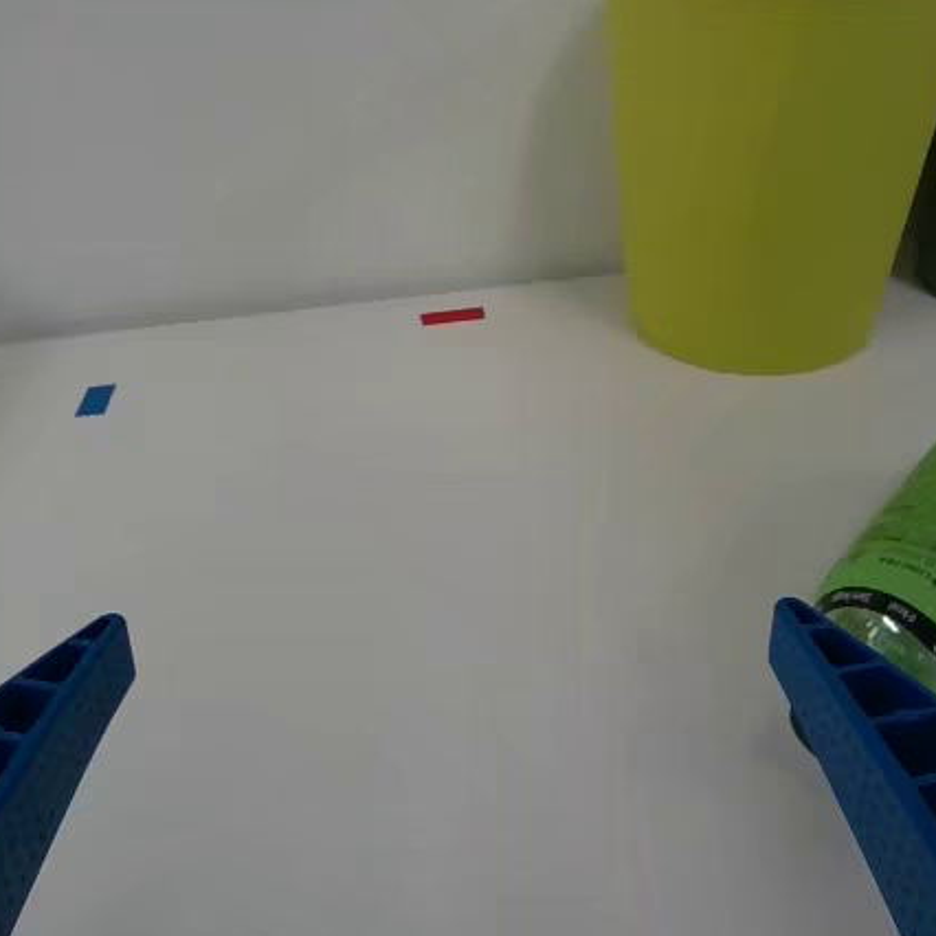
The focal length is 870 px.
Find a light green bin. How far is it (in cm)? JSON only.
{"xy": [778, 187], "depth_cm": 45.3}
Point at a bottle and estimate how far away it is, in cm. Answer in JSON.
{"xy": [934, 548], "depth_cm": 30.5}
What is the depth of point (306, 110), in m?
0.590
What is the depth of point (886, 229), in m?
0.487
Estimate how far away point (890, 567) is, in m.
0.302
